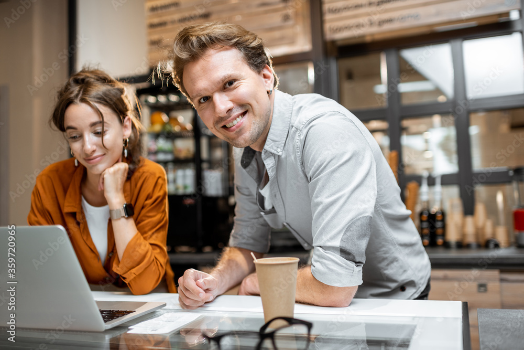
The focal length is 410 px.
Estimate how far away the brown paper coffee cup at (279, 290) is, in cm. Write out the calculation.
Endpoints: (267, 257), (267, 322)
Actual size: about 11.2 cm
Size in the image = 322 - 257 = 65 px
Distance = focal length * actual size / size in the image = 410 * 11.2 / 65 = 70.6 cm
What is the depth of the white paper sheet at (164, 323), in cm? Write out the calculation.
Endpoints: (127, 332), (201, 313)
Actual size: about 14.8 cm
Size in the image = sqrt((201 - 127)^2 + (332 - 313)^2) = 76 px
Distance = focal length * actual size / size in the image = 410 * 14.8 / 76 = 79.8 cm
